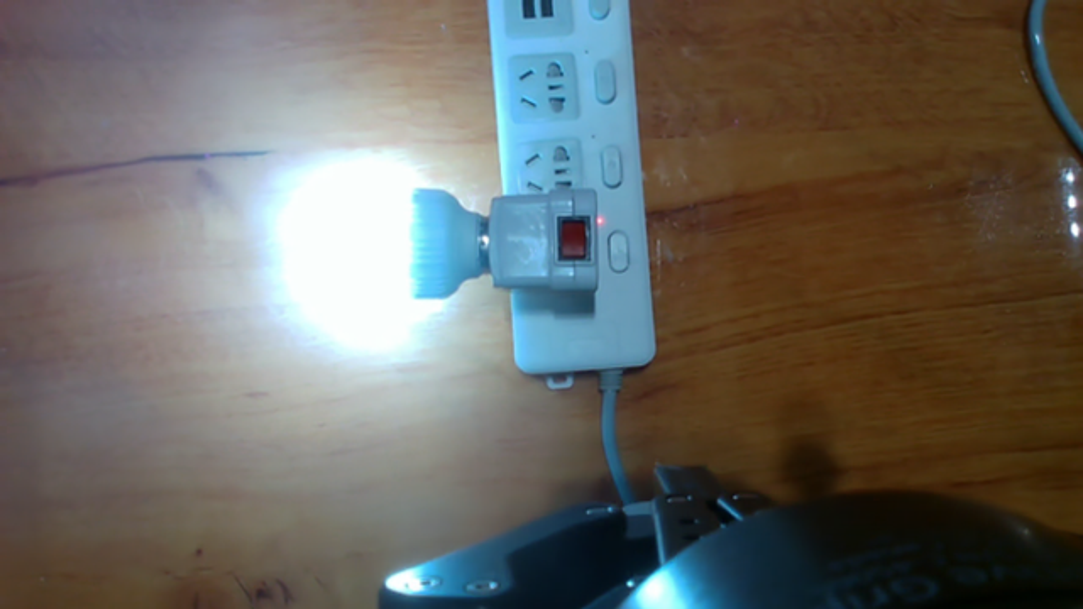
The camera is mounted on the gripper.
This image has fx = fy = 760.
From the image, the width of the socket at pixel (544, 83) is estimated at 0.03 meters.
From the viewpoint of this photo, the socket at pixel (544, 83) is 0.38 meters away.
